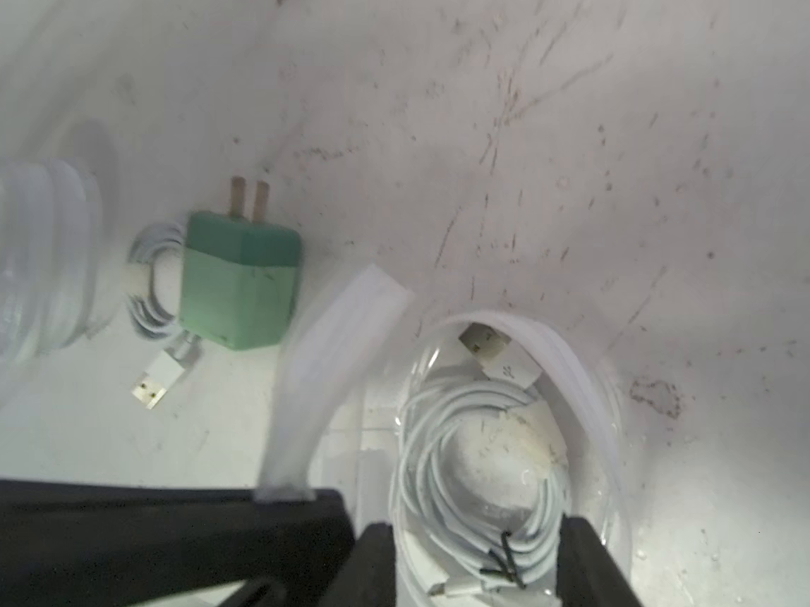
Query: Forward gap along the gripper's axis between gripper tips and the green adapter?
(a) 9.9 cm
(b) 4.7 cm
(c) 1.1 cm
(d) 2.3 cm
Result: a
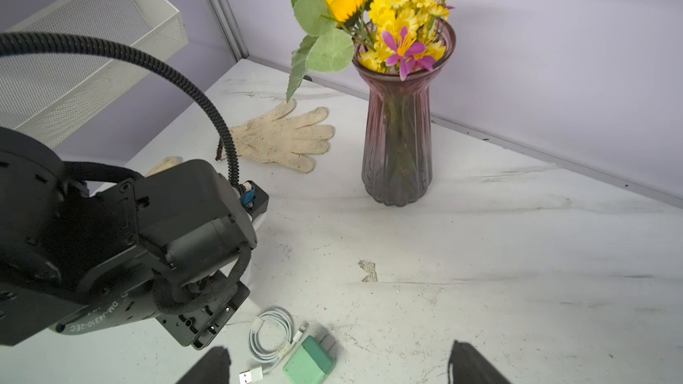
Query: Forward gap along the gripper's axis between gripper tips and the green plug adapter?
(a) 13.6 cm
(b) 4.0 cm
(c) 6.0 cm
(d) 9.0 cm
Result: a
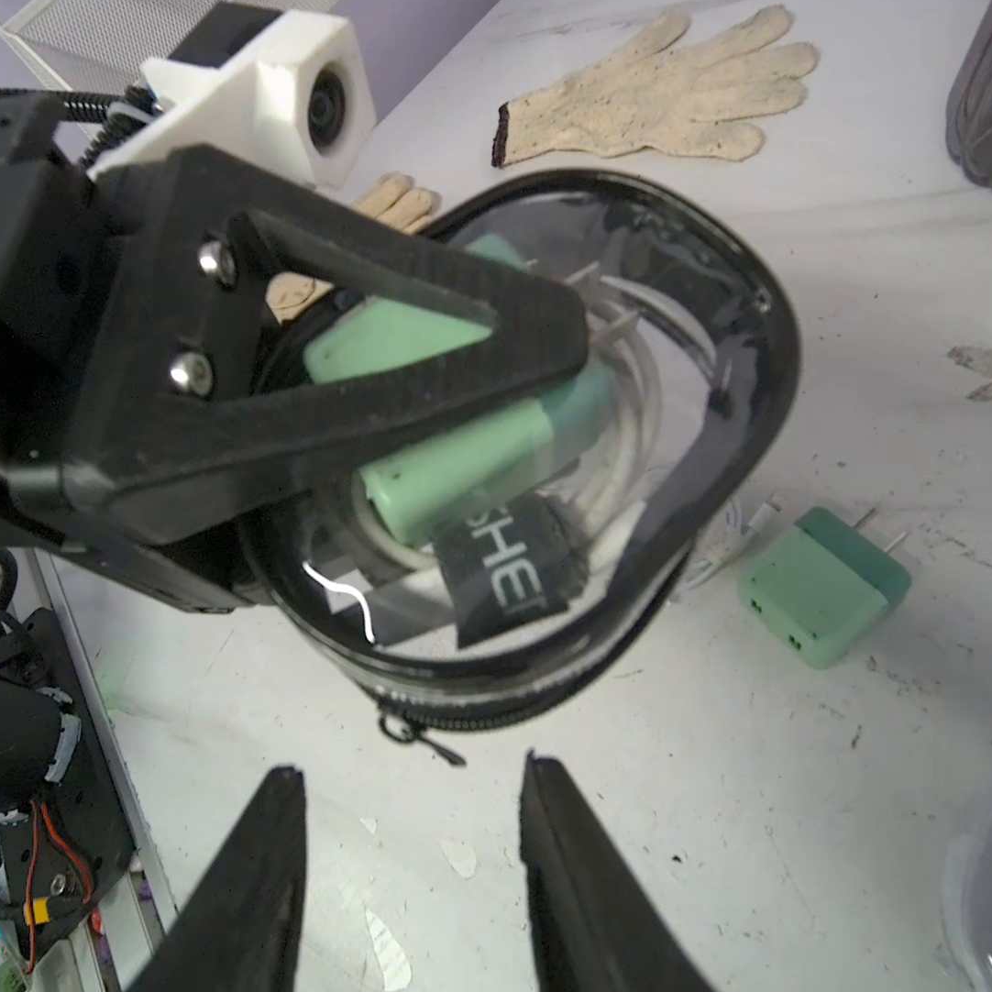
Query: Forward gap along the gripper's axis between gripper tips and the mint-green cube adapter near column 823, row 584?
(a) 6.4 cm
(b) 3.1 cm
(c) 13.0 cm
Result: c
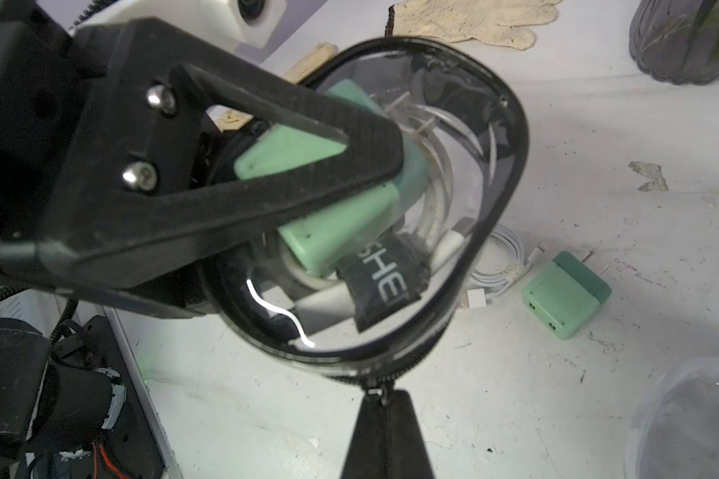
Query: Forward gap along the gripper's axis between gripper tips and the mint-green cube adapter near column 567, row 292?
(a) 3.1 cm
(b) 29.6 cm
(c) 6.6 cm
(d) 14.0 cm
Result: d
